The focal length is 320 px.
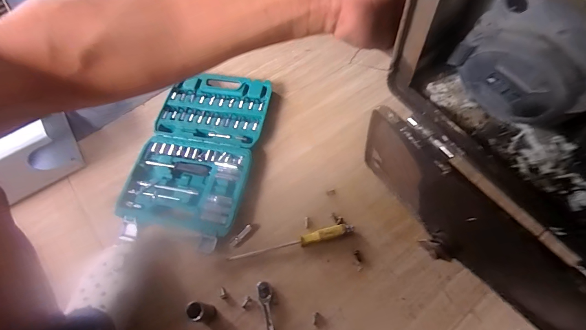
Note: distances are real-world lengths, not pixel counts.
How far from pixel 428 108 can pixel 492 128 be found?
4.8 cm

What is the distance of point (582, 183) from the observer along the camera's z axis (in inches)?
8.49

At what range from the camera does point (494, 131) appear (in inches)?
9.35

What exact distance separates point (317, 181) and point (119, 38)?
0.485 meters

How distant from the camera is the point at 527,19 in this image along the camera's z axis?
0.178 m

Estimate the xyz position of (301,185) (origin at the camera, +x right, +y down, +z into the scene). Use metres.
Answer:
(0.017, 0.041, 0.650)

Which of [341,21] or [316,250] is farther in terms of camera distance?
[316,250]

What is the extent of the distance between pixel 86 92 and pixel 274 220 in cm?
42.2

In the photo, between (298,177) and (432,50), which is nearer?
(432,50)

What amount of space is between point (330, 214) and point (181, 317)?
12.57 inches

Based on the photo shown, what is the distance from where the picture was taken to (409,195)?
1.013 feet

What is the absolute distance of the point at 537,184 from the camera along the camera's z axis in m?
0.216

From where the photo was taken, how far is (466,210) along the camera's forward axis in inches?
9.93

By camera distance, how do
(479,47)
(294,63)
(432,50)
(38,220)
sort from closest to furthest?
(479,47), (432,50), (38,220), (294,63)

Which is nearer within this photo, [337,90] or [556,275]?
[556,275]

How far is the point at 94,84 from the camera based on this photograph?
0.235 meters

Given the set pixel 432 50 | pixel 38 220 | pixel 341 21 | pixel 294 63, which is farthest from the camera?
pixel 294 63

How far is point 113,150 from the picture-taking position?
0.715 metres

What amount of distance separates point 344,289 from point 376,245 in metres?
0.097

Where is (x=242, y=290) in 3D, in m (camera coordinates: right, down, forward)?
(-0.090, 0.222, 0.562)

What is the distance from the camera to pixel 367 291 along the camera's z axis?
1.801ft

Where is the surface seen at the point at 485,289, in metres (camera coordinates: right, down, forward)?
(0.322, 0.208, 0.531)

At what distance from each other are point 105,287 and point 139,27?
0.472 meters
